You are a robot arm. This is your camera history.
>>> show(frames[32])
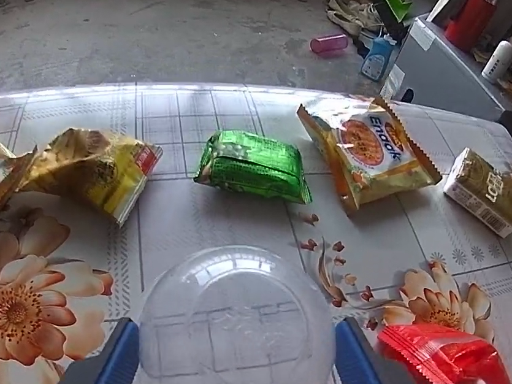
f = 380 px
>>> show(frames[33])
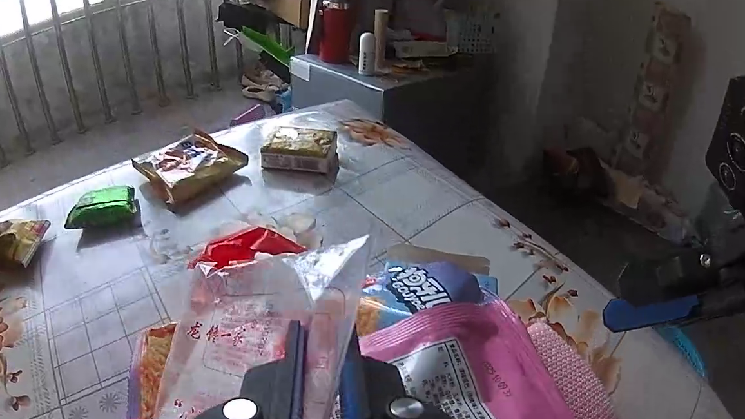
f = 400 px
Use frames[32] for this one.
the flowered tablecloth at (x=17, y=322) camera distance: 18cm.
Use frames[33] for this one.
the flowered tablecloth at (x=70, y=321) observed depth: 26cm.
